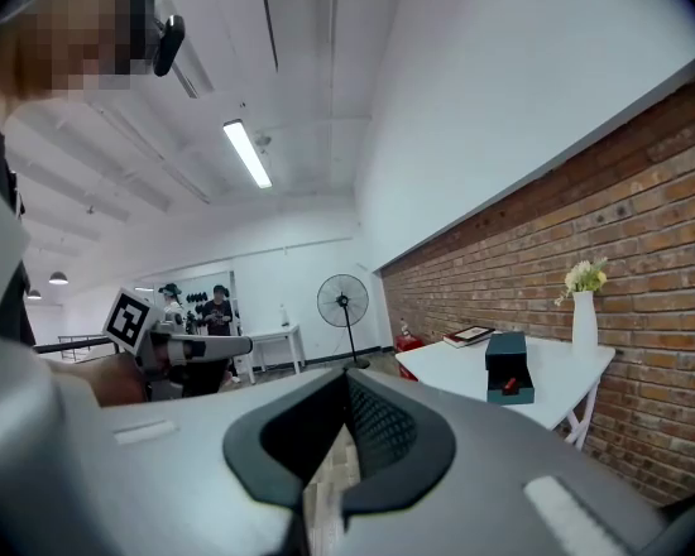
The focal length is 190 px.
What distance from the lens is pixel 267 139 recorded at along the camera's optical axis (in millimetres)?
1752

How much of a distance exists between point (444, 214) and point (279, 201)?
3189 mm

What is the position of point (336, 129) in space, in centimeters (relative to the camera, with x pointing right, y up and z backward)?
(-13.7, 186.8, -203.4)

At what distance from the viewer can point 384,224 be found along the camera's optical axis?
2201mm

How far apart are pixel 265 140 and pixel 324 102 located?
793 millimetres

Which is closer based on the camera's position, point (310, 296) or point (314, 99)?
point (314, 99)

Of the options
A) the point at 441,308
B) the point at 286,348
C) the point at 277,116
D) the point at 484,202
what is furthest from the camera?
the point at 286,348

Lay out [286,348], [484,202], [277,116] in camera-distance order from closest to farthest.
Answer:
[484,202] < [277,116] < [286,348]

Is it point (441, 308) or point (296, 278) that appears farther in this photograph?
point (296, 278)

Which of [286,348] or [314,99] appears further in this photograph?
[286,348]

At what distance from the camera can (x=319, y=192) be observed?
11.357ft

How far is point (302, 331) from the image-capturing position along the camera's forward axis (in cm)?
329.0

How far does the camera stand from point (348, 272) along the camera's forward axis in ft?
11.184

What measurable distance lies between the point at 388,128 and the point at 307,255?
2409 mm

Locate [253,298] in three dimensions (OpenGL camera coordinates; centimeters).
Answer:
(-172.5, -38.5, -328.1)

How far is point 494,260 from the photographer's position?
0.901 m

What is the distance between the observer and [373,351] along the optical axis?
10.833 feet

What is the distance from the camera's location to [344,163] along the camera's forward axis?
9.024 feet

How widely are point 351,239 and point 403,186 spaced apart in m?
1.964

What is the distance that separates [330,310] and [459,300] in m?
1.978

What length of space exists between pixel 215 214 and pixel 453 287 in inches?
166.63

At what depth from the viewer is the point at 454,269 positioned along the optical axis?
128.8 centimetres

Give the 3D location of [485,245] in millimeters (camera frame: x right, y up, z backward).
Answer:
(797, 184, -950)
